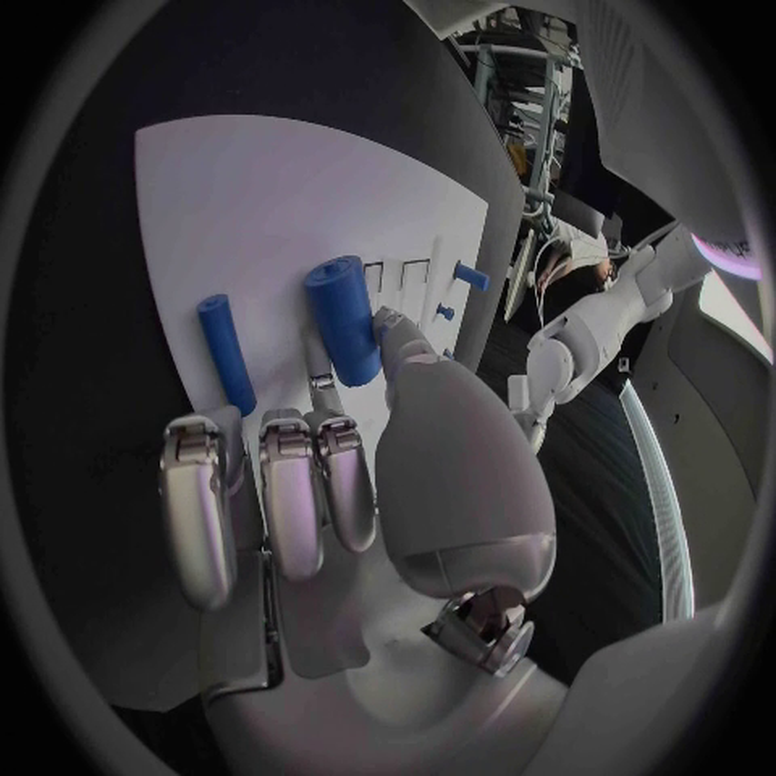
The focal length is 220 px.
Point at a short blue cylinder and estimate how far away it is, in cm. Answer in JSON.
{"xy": [341, 319], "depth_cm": 11.6}
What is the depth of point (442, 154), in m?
0.16
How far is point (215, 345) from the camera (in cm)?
7.6
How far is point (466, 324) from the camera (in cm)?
42.0
